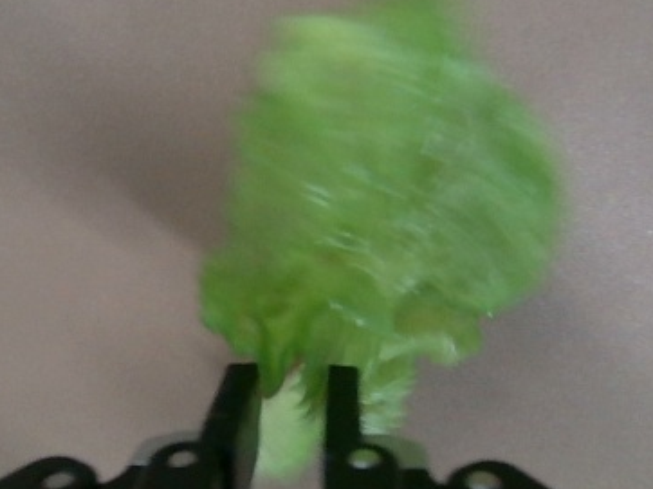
Which way to the lettuce from the tool tip, left or right?
=> right
Up or down relative to the camera picture to get the arm pointing at the lettuce?
=> up
how much further forward from the jaw tips to the lettuce
In cm, please.
=> 1.5 cm
